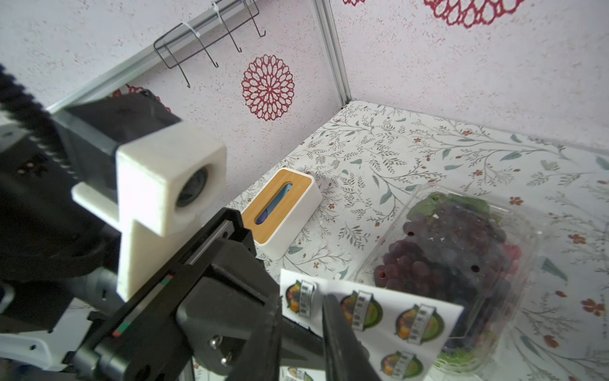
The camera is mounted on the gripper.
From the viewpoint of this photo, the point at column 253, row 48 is 0.579 metres away.
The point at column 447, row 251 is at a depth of 0.256 metres.
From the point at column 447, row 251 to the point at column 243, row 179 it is 0.599 metres.
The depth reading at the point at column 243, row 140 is 0.665 metres.
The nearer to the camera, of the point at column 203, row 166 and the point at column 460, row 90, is the point at column 203, row 166.
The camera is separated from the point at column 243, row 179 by 0.716 metres.
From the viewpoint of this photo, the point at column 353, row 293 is 0.097 metres away.
